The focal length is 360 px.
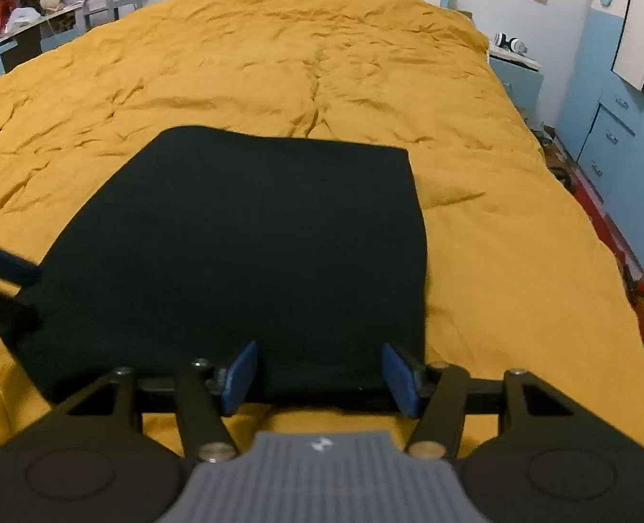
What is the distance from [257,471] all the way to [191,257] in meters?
0.159

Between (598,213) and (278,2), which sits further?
(598,213)

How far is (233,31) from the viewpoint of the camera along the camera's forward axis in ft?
3.056

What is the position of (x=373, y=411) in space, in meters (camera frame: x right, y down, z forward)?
(0.021, 0.061, 0.135)

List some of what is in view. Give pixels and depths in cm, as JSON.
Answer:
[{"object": "bedspread", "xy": [278, 61], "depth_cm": 59.6}, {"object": "pants", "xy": [241, 248], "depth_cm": 19.9}]

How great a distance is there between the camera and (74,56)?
2.567 ft

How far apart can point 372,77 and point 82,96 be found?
0.556m

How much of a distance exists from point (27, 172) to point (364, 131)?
0.414 metres

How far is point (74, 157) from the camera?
34.4cm

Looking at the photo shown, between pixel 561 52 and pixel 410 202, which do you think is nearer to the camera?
pixel 410 202

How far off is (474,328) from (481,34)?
52.47 inches

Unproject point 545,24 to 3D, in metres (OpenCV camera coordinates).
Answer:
(1.221, -1.297, 1.345)

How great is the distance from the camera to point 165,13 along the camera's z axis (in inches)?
41.06

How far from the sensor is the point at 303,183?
20.4 centimetres

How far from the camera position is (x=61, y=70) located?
27.96 inches

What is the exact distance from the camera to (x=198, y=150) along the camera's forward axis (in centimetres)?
23.5

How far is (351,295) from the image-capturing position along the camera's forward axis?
0.500ft

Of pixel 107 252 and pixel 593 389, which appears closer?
pixel 593 389
